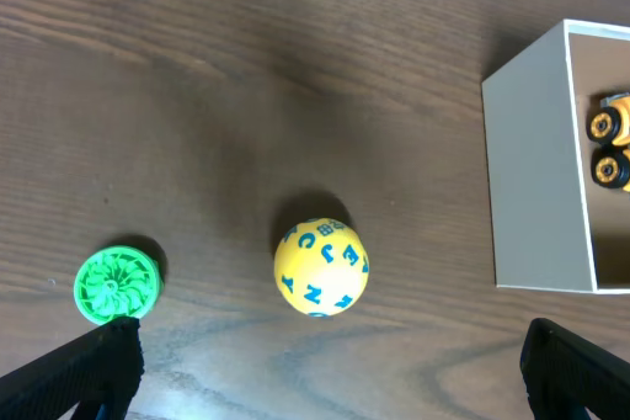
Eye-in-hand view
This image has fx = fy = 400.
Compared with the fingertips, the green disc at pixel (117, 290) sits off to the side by 0.133 metres to the left.
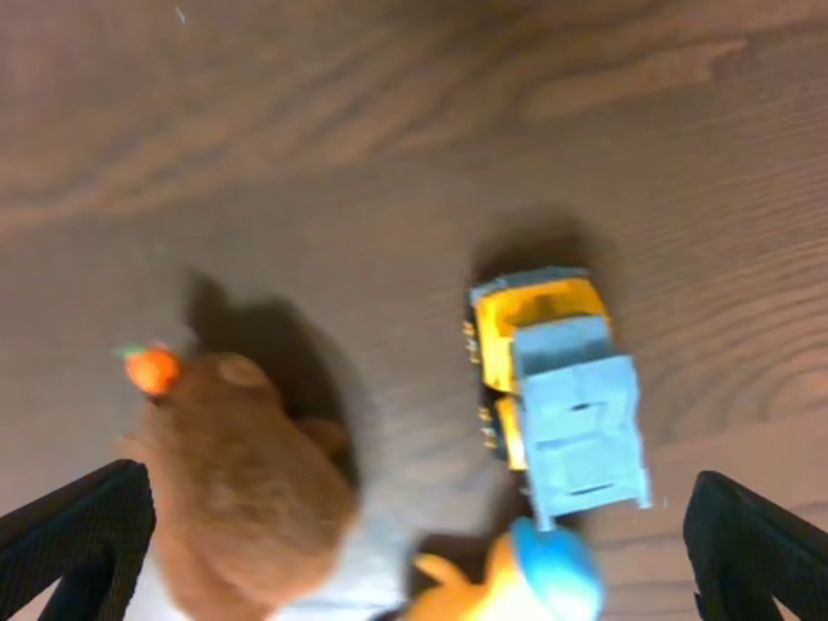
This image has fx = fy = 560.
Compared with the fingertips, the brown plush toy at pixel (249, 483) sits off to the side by 0.064 metres to the left.
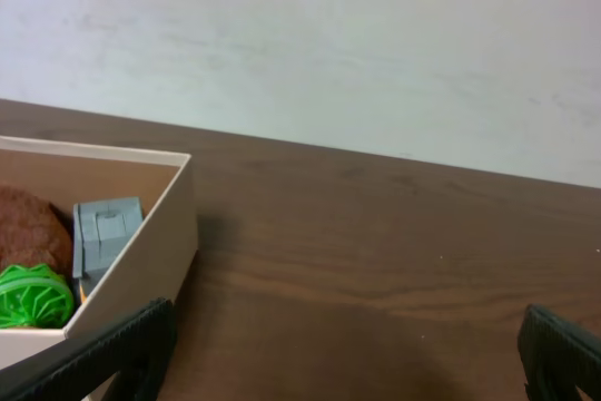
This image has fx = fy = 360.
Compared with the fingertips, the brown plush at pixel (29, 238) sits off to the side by 0.215 metres to the left.
